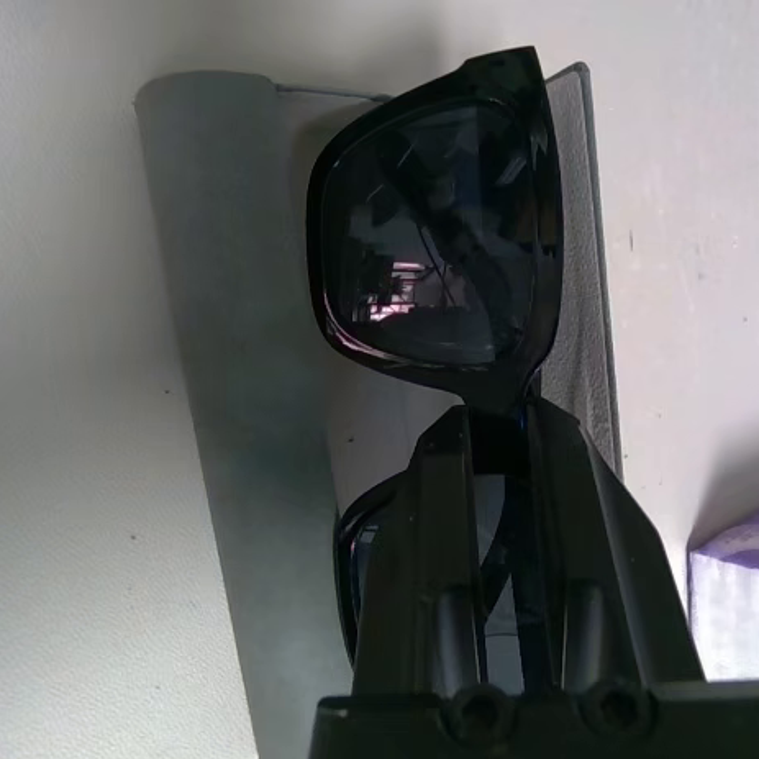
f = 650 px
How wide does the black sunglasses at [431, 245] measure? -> 48 mm
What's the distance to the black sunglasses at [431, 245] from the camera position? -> 120 mm
